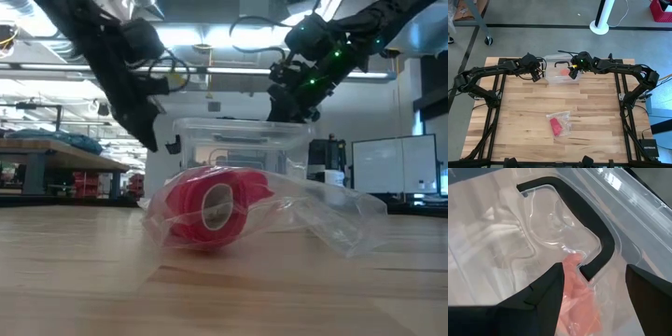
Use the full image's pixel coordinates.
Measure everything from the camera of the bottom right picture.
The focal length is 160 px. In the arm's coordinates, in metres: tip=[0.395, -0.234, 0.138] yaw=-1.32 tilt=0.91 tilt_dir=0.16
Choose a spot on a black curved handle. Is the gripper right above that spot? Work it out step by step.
Black curved handle: pixel (585, 217)
Spot straight below the gripper: (575, 308)
Gap right in the image: about 0.015 m
Gap up in the image: about 0.163 m
Image right, in the arm's axes = (cos(yaw), sin(yaw)) = (cos(-1.32), sin(-1.32)) = (0.248, -0.969)
Image up, in the arm's axes = (-sin(yaw), cos(yaw)) = (0.969, 0.248)
Move = gap right * image right + gap up * image up = 0.015 * (0.248, -0.969) + 0.163 * (0.969, 0.248) = (0.162, 0.026) m
New position = tip + move = (0.395, -0.234) + (0.162, 0.026) = (0.557, -0.208) m
Distance to move = sqrt(0.162^2 + 0.026^2) = 0.164 m
Lined up (within 0.02 m)? 0.164 >= 0.02, so no
